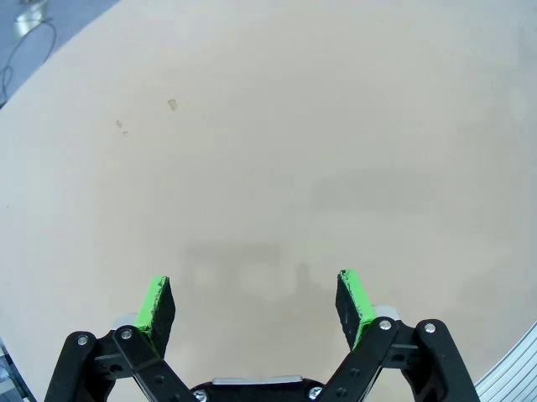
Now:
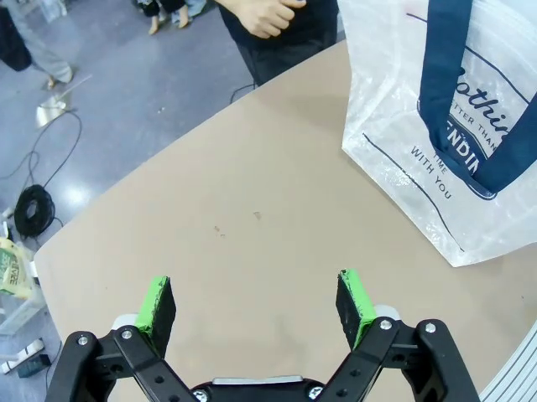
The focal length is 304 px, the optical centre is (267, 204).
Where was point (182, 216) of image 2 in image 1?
[84, 110]
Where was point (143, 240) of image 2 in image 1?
[42, 145]
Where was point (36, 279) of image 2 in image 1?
hidden
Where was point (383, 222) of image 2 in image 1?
[358, 124]
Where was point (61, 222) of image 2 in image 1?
hidden
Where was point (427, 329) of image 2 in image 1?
on the gripper
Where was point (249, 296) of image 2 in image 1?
[151, 219]
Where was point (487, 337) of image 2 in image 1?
[489, 318]
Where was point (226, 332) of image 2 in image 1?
[122, 269]
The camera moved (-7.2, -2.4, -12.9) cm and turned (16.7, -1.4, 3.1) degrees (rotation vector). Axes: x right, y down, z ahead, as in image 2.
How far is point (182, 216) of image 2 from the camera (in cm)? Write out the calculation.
Match in image 1: (84, 110)
Lens distortion: too large to triangulate
Estimated depth ≈ 42.6 cm
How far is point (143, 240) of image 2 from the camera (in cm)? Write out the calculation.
Match in image 1: (42, 145)
Lens distortion: too large to triangulate
Estimated depth ≈ 41.9 cm
